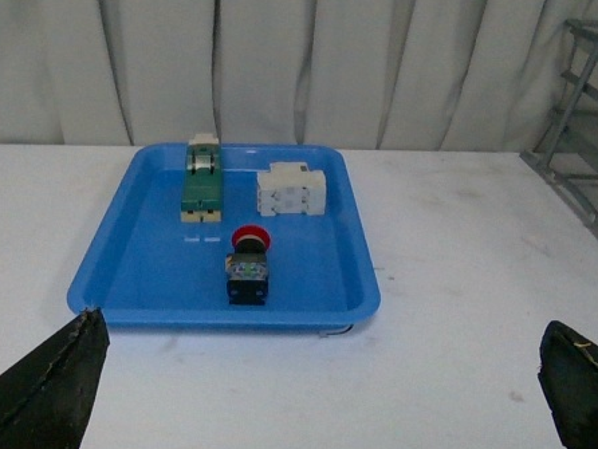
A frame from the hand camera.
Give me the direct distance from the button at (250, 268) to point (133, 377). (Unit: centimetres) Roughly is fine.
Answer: 13 centimeters
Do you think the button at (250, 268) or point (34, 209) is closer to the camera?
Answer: the button at (250, 268)
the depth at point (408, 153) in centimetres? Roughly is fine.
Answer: 78 centimeters
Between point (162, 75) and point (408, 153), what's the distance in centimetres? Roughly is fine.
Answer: 36 centimeters
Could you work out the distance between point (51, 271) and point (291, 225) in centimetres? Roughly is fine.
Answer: 25 centimeters
